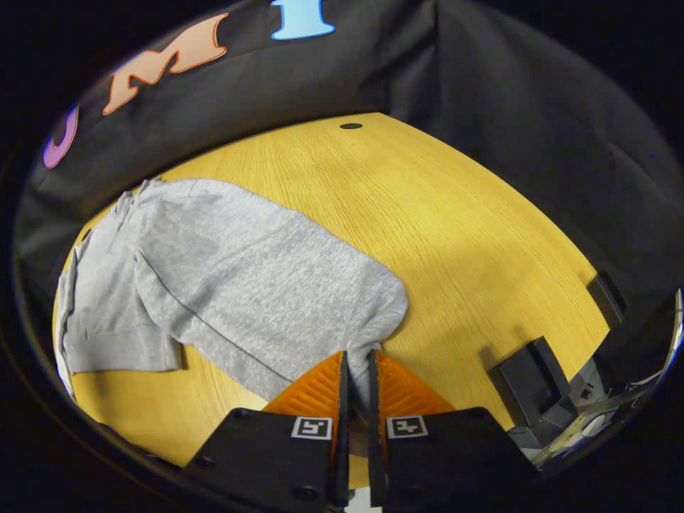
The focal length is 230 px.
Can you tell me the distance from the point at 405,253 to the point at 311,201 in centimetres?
15.8

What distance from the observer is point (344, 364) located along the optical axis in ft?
0.386

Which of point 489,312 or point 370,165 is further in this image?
point 370,165

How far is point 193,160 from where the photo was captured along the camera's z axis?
51.2 centimetres

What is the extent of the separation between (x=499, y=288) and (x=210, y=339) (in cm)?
26.1

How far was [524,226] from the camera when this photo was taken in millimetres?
228

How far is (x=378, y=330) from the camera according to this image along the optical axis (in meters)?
0.150

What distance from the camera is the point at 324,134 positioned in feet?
1.634

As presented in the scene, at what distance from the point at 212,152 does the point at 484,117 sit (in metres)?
0.840

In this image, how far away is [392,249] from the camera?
23.4 centimetres

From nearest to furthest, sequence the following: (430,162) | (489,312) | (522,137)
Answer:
(489,312) → (430,162) → (522,137)

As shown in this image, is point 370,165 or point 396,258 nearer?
point 396,258

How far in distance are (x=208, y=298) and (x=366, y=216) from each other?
8.05 inches

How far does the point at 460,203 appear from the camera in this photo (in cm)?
27.2

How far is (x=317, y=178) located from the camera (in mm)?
351

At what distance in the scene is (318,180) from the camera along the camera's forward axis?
0.346 m

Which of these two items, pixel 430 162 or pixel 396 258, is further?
pixel 430 162

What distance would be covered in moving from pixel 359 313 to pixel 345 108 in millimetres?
694

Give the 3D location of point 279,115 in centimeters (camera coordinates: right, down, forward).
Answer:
(-18.9, -45.9, 52.8)

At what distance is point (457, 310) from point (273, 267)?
0.167m

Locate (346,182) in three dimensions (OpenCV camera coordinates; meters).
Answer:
(0.006, -0.129, 0.335)

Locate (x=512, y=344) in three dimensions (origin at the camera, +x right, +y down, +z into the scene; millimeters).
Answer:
(142, 84, 140)

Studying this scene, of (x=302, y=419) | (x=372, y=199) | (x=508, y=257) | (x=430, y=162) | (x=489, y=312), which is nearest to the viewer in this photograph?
(x=302, y=419)
